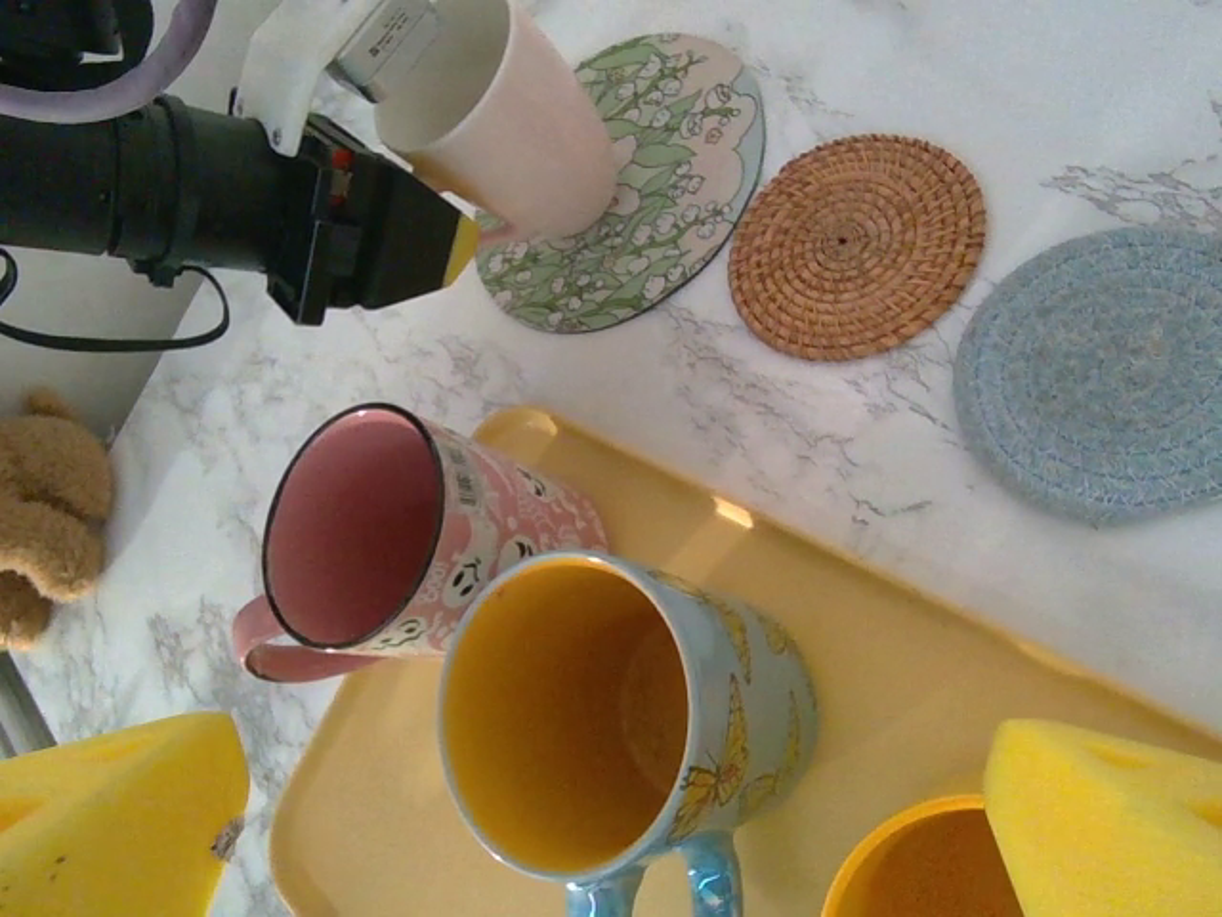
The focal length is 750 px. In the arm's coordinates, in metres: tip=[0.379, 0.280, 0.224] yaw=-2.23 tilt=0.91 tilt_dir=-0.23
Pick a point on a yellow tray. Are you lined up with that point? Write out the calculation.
Yellow tray: pixel (898, 669)
Where the gripper would land if lowered vertically: (892, 754)
Error right in the picture ≈ 0.006 m
Error up in the picture ≈ 0.028 m
Picture right, in the arm's axes = (cos(yaw), sin(yaw)) = (cos(-2.23), sin(-2.23)) = (-0.612, -0.790)
Picture up, in the arm's axes = (-sin(yaw), cos(yaw)) = (0.790, -0.612)
Move = error right * picture right + error up * picture up = 0.006 * (-0.612, -0.790) + 0.028 * (0.790, -0.612) = (0.018, -0.022) m
New position = tip + move = (0.379, 0.280) + (0.018, -0.022) = (0.397, 0.258) m
Length of the move = sqrt(0.018^2 + (-0.022)^2) = 0.028 m
Lined up (within 0.02 m)? 0.028 >= 0.02, so no
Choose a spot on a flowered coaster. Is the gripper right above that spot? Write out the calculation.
Flowered coaster: pixel (650, 176)
Where the gripper would land if lowered vertically: (892, 754)
Error right in the picture ≈ -0.083 m
Error up in the picture ≈ 0.282 m
Picture right, in the arm's axes = (cos(yaw), sin(yaw)) = (cos(-2.23), sin(-2.23)) = (-0.612, -0.790)
Picture up, in the arm's axes = (-sin(yaw), cos(yaw)) = (0.790, -0.612)
Move = error right * picture right + error up * picture up = -0.083 * (-0.612, -0.790) + 0.282 * (0.790, -0.612) = (0.274, -0.107) m
New position = tip + move = (0.379, 0.280) + (0.274, -0.107) = (0.653, 0.173) m
Length of the move = sqrt(0.274^2 + (-0.107)^2) = 0.294 m
Lined up (within 0.02 m)? 0.294 >= 0.02, so no
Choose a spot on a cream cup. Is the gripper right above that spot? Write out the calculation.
Cream cup: pixel (512, 119)
Where the gripper would land if lowered vertically: (892, 754)
Error right in the picture ≈ -0.101 m
Error up in the picture ≈ 0.245 m
Picture right, in the arm's axes = (cos(yaw), sin(yaw)) = (cos(-2.23), sin(-2.23)) = (-0.612, -0.790)
Picture up, in the arm's axes = (-sin(yaw), cos(yaw)) = (0.790, -0.612)
Move = error right * picture right + error up * picture up = -0.101 * (-0.612, -0.790) + 0.245 * (0.790, -0.612) = (0.255, -0.070) m
New position = tip + move = (0.379, 0.280) + (0.255, -0.070) = (0.634, 0.210) m
Length of the move = sqrt(0.255^2 + (-0.070)^2) = 0.264 m
Lined up (within 0.02 m)? 0.264 >= 0.02, so no
